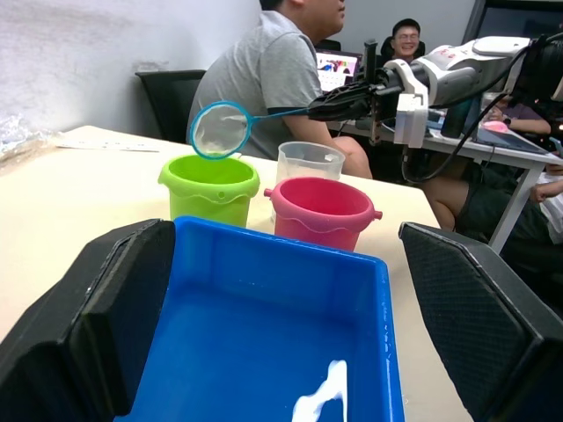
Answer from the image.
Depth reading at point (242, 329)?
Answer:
From the lens, point (242, 329) is about 0.305 m away.
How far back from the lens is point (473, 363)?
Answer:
In camera coordinates, point (473, 363) has a depth of 0.066 m.
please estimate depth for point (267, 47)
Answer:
Along the camera's viewing axis, point (267, 47) is 0.878 m out.
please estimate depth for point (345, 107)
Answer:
Point (345, 107) sits 0.403 m from the camera.
